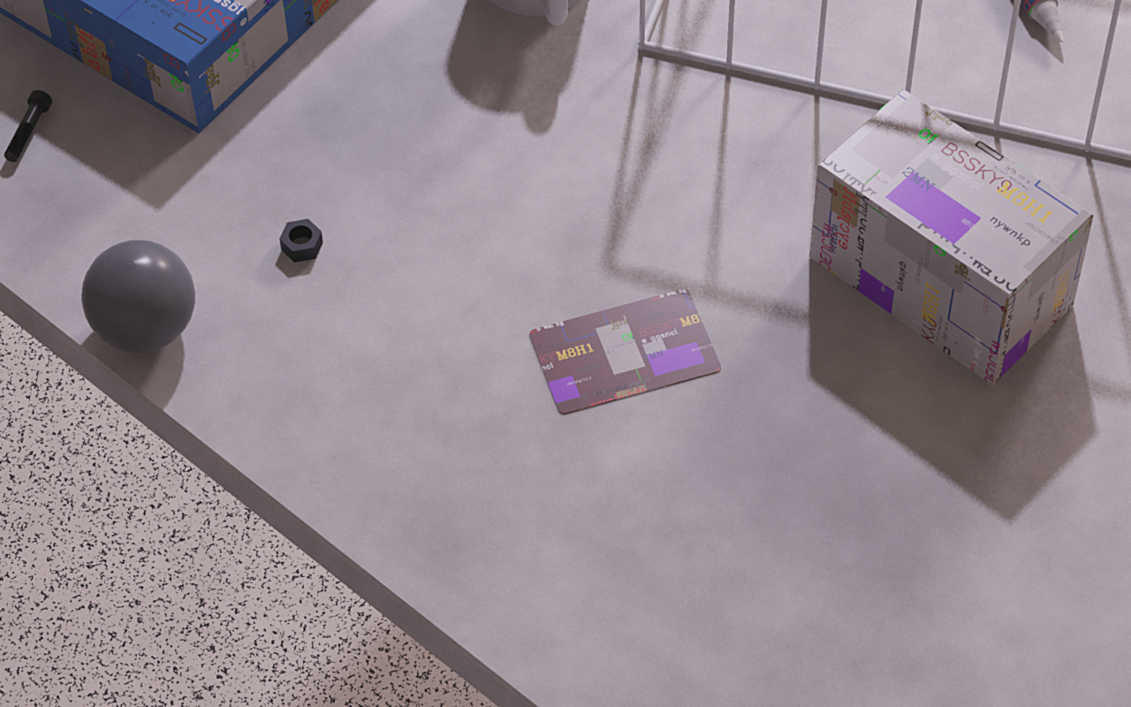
If I'm looking through this camera, how far away is the ball at (138, 296)? Answer: 1.43 meters
From this vantage point, how far off is the bolt at (27, 124)? Answer: 1.55 meters
Could you estimate how far the box at (948, 235) is from the camera? Answer: 1.42 meters
How far does the camera sit from the card at (624, 351)? Answer: 1.47 meters
Give an estimate of the distance between the card at (624, 351) and the box at (948, 235). Answer: 0.18 meters
Find the distance between pixel (642, 355) and the camera. Answer: 1.47 meters
